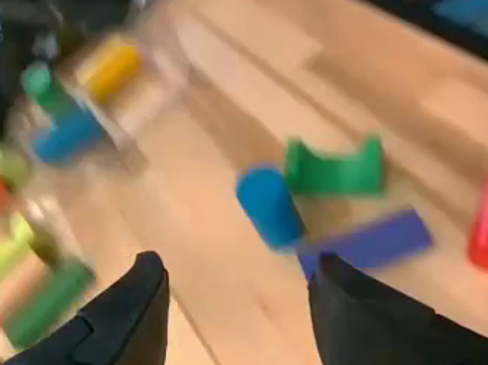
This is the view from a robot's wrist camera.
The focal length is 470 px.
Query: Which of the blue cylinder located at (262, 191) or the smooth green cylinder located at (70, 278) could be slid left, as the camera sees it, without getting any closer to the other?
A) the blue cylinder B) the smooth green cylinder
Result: B)
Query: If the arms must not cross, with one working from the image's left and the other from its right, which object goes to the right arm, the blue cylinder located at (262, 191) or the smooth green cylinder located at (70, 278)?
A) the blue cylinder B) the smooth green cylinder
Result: A)
